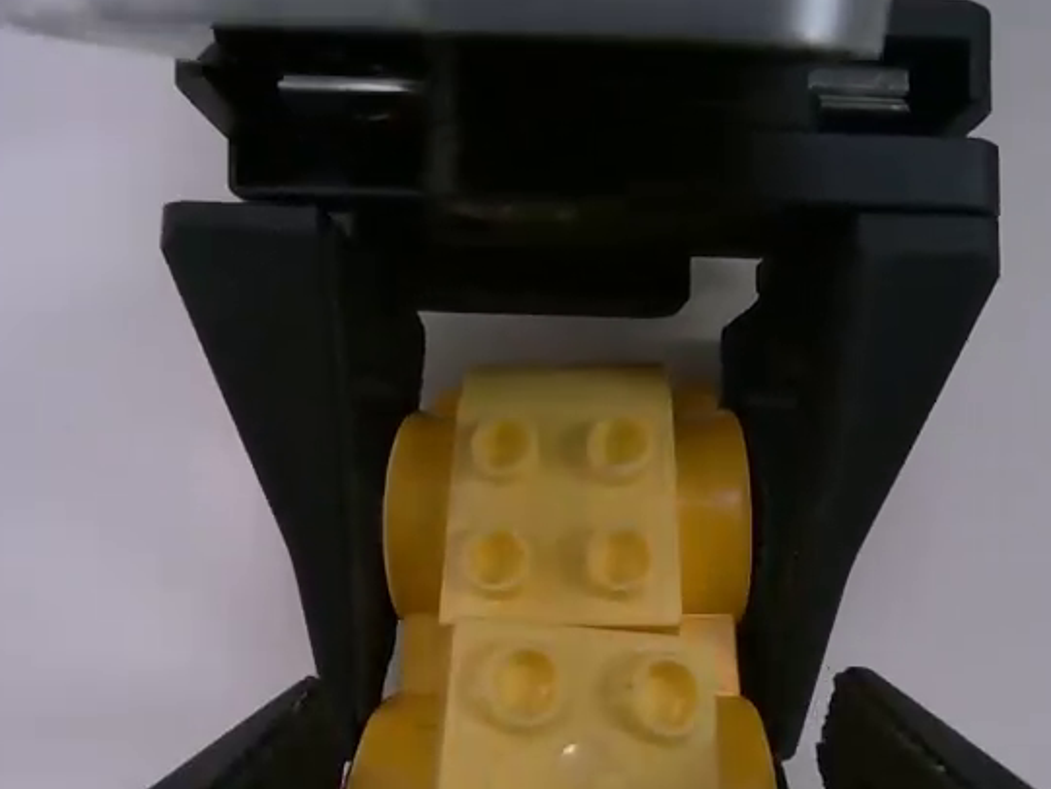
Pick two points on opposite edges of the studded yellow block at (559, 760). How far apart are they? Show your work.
Actual size ≈ 3.2 cm
Opposite edges: (440, 760), (717, 760)
Size in the image = 717 − 440 = 277 px
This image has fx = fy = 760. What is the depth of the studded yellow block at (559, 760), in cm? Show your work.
Depth = focal length × actual size ÷ size in the image = 760 × 3.2 ÷ 277 = 8.8 cm
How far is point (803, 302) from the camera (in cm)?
10.2
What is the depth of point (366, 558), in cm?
10.5
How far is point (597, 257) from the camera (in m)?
0.130
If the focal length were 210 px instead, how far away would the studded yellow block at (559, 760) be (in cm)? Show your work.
Depth = focal length × actual size ÷ size in the image = 210 × 3.2 ÷ 277 = 2.4 cm
